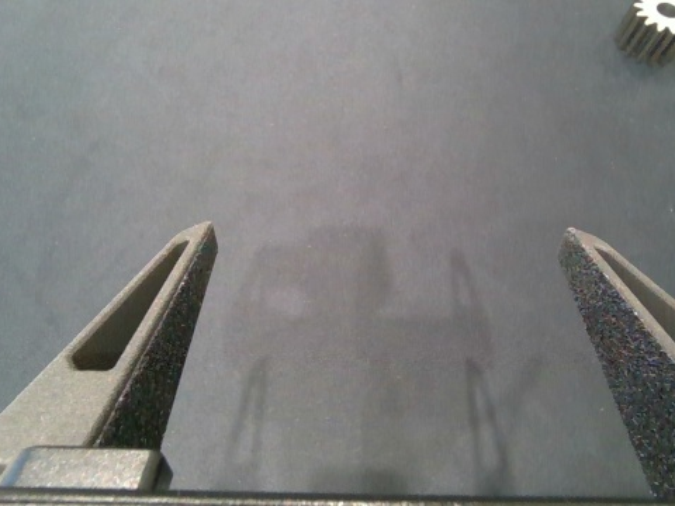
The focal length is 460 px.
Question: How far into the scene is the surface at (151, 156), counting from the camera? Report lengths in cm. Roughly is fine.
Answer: 27 cm

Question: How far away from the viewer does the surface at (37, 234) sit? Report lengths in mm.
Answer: 248 mm

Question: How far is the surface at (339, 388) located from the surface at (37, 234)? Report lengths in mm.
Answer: 182 mm

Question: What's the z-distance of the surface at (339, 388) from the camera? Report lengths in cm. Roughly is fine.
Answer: 21 cm

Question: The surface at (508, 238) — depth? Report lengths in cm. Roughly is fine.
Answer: 25 cm

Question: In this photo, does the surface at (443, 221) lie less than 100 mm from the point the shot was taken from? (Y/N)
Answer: N

